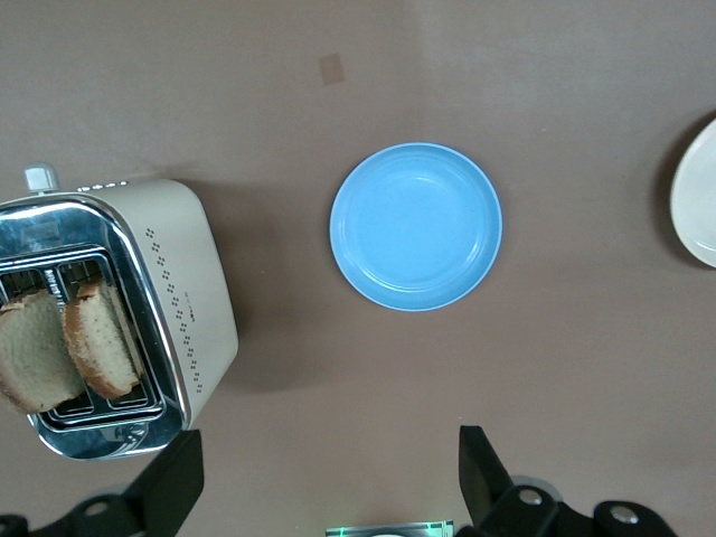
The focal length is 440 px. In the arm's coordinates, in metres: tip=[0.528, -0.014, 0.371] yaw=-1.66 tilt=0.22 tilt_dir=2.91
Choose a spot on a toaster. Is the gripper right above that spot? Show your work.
Toaster: at (185, 302)
Going straight down, the gripper lands at: (362, 232)
Gap right in the picture ≈ -0.169 m
Gap up in the picture ≈ -0.040 m
Picture right, in the arm's axes = (cos(yaw), sin(yaw)) = (cos(-1.66), sin(-1.66)) = (-0.089, -0.996)
Picture up, in the arm's axes = (-sin(yaw), cos(yaw)) = (0.996, -0.089)
Move = gap right * picture right + gap up * picture up = -0.169 * (-0.089, -0.996) + (-0.040) * (0.996, -0.089) = (-0.025, 0.172) m
Goal = tip + move = (0.528, -0.014) + (-0.025, 0.172) = (0.503, 0.158) m
Length of the move = sqrt((-0.025)^2 + 0.172^2) = 0.174 m
Lined up (within 0.02 m)? 0.174 >= 0.02, so no
